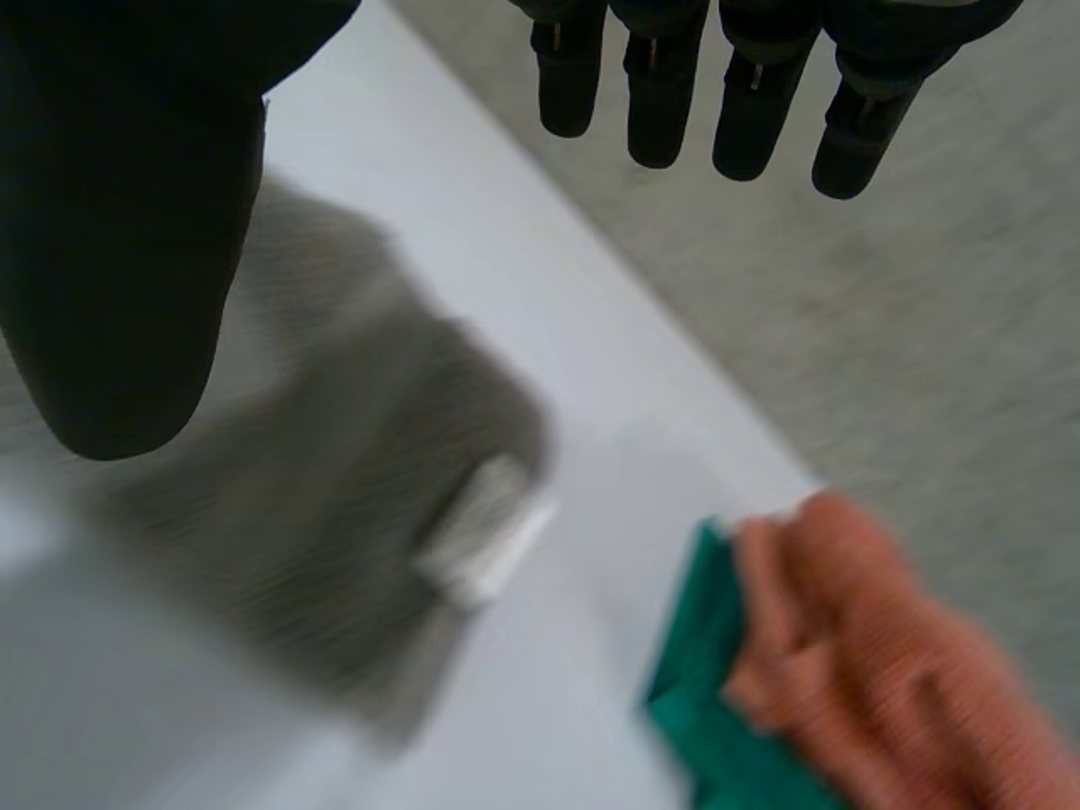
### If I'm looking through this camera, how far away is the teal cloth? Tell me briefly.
Close to 28.5 cm.

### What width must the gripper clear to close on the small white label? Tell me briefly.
Close to 4.1 cm.

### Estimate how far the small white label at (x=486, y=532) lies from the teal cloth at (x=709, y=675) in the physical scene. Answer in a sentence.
My estimate is 11.5 cm.

